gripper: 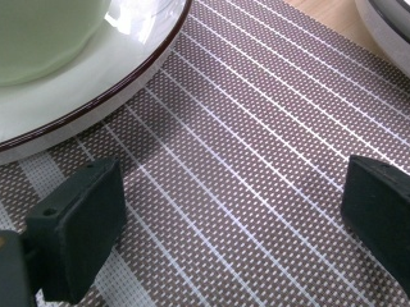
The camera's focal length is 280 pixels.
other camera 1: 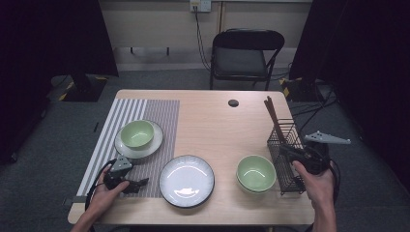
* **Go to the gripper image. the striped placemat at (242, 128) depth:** 0.120 meters.
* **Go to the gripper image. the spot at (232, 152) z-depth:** 0.115 meters.
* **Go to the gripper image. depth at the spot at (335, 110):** 0.125 meters.
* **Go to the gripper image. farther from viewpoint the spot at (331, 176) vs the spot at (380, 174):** The spot at (331, 176).
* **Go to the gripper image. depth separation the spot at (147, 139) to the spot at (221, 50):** 0.026 meters.
